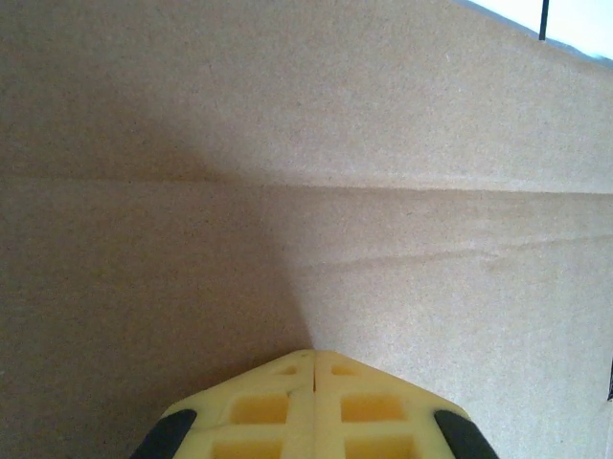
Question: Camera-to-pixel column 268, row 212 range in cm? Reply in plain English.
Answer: Estimated at 8.7 cm.

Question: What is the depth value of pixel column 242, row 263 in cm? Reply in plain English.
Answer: Maybe 8.5 cm.

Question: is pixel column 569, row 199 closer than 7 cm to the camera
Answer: No.

